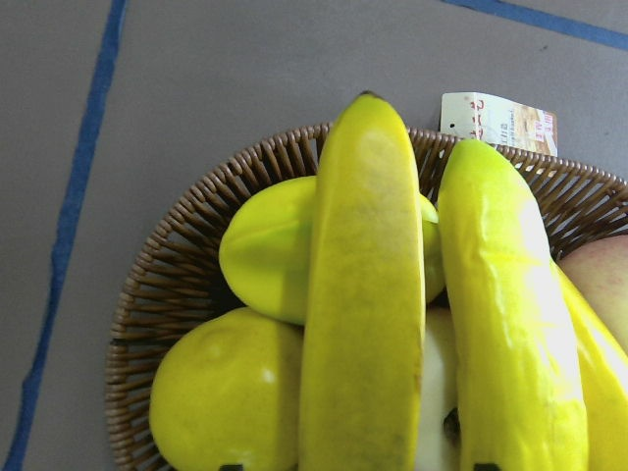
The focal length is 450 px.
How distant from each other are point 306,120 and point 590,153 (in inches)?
6.85

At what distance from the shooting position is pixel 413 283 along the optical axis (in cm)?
14.3

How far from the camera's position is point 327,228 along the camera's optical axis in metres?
0.148

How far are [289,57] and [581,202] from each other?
176 mm

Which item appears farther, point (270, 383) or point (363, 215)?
point (270, 383)

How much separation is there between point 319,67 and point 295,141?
72 millimetres

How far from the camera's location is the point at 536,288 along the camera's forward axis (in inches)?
6.18

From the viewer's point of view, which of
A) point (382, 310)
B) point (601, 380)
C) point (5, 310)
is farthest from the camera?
point (5, 310)

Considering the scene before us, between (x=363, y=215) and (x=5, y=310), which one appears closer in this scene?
(x=363, y=215)

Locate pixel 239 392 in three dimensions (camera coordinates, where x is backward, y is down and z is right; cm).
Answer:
(-16.9, 5.9, -2.8)

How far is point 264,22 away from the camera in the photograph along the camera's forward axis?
0.835 ft

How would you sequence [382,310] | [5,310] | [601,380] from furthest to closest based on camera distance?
[5,310], [601,380], [382,310]

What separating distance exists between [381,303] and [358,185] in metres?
0.039

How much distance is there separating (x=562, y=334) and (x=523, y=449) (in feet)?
0.132

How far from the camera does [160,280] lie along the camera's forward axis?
8.06 inches

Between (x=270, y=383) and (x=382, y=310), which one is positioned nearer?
(x=382, y=310)

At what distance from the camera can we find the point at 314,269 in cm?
14.8

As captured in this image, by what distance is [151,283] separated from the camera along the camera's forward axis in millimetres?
201

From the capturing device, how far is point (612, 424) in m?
0.161

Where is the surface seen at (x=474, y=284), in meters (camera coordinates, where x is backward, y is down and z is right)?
(-0.161, 0.018, 0.056)

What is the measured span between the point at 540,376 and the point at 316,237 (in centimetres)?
8.5

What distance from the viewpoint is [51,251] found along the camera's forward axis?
0.773ft

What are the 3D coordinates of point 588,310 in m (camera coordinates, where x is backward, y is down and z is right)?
(-0.180, 0.031, 0.109)
